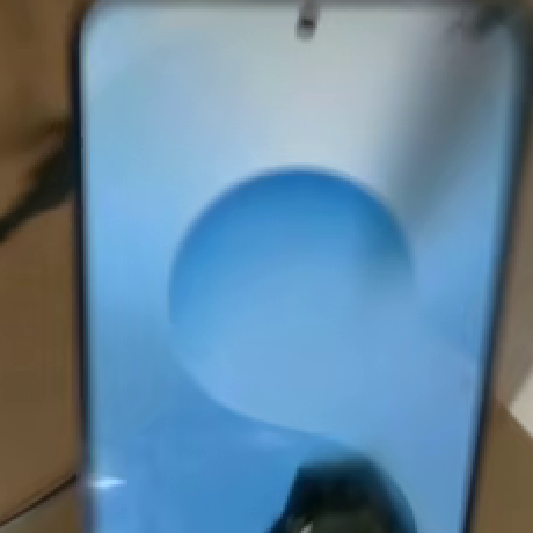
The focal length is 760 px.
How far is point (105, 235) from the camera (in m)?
0.124
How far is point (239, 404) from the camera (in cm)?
13.4
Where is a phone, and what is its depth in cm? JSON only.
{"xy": [300, 117], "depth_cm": 11.8}
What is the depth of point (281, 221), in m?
0.123
